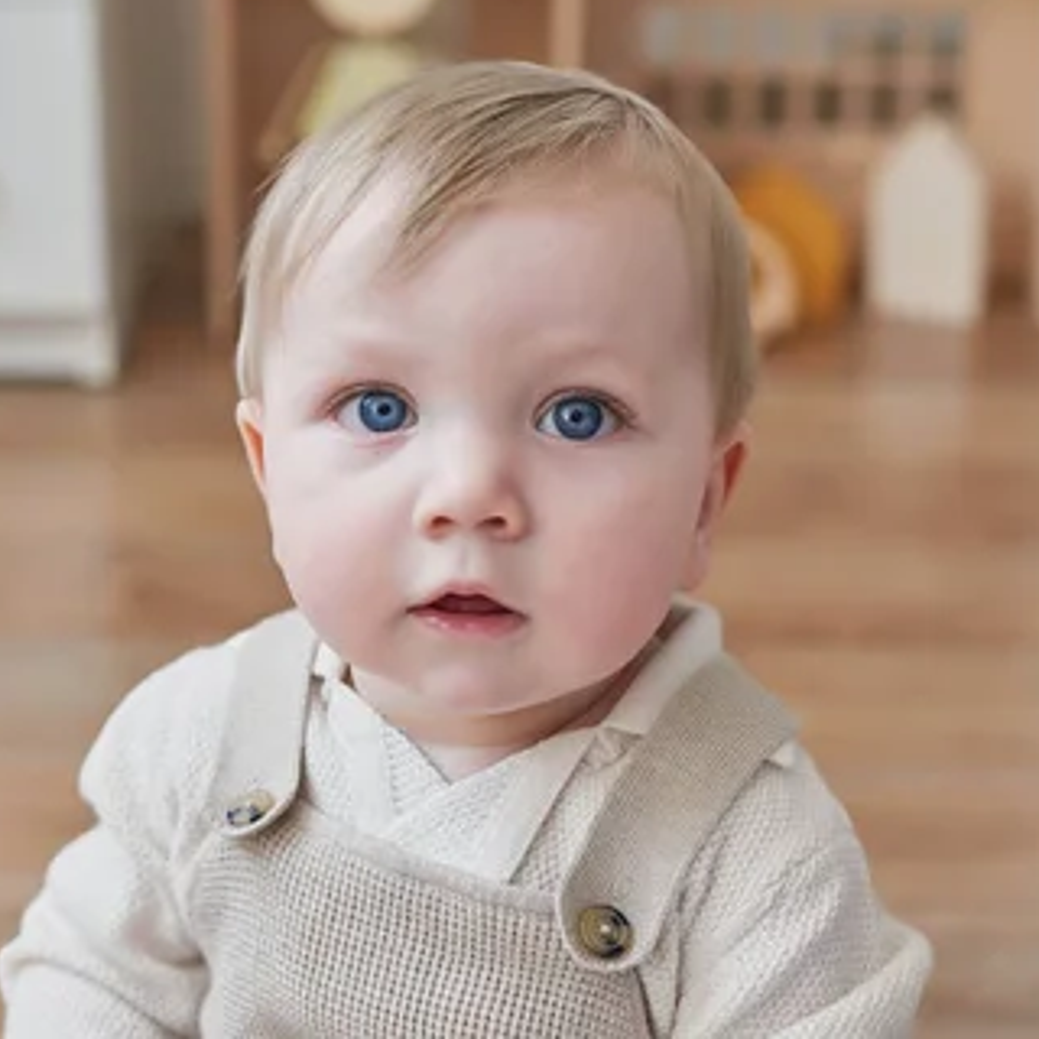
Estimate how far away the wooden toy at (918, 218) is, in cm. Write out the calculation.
Edge pixels: (926, 112), (926, 323)
Actual size: about 16.0 cm
Size in pixels = 323 - 112 = 211 px
Focal length: about 2690 px
Distance from the camera = focal length * actual size / size in pixels = 2690 * 16.0 / 211 = 204.0 cm
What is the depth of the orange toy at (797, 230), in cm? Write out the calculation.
Edge pixels: (759, 164), (838, 312)
Actual size: about 12.7 cm
Size in pixels = sqrt((838 - 759)^2 + (312 - 164)^2) = 168 px
Distance from the camera = focal length * actual size / size in pixels = 2690 * 12.7 / 168 = 203.4 cm
